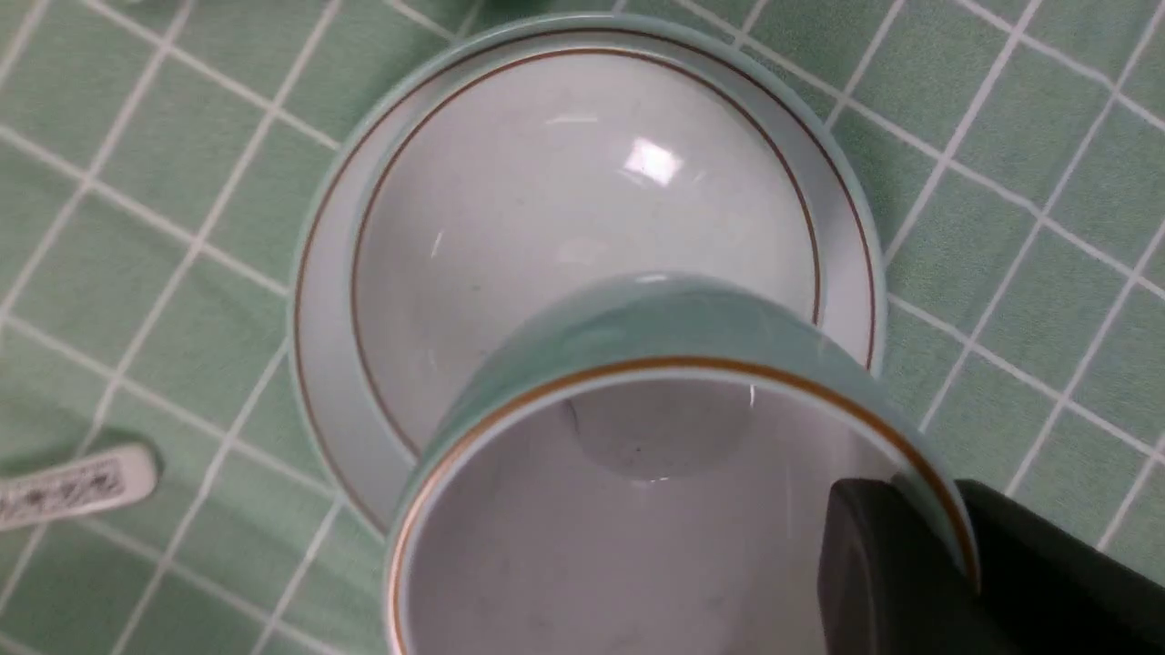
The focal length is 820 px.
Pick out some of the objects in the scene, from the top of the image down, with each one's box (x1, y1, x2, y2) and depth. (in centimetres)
1. white plate: [291, 16, 885, 532]; 25.3 cm
2. white plastic stick: [0, 444, 157, 531]; 25.9 cm

